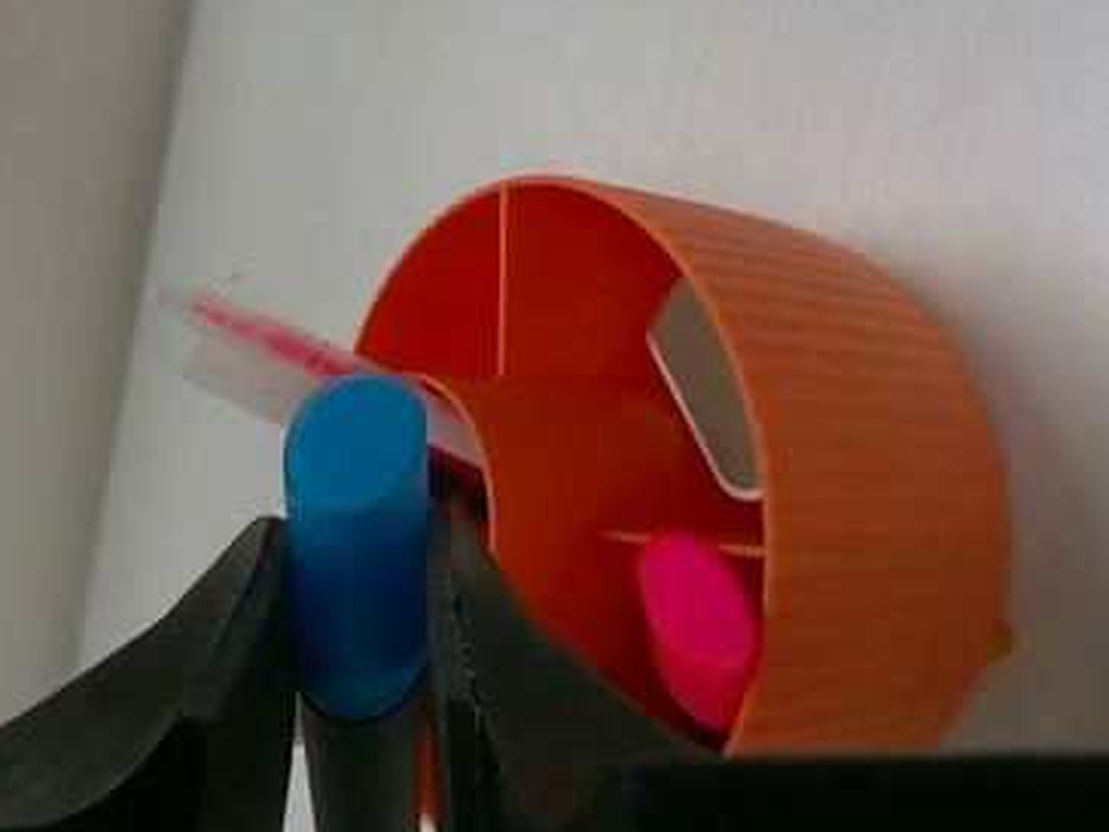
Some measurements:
The estimated length of the pink marker at (702, 620) is 36 millimeters.
Out of the pink marker at (702, 620) and the blue-capped black marker at (357, 437), the one further from the camera is the pink marker.
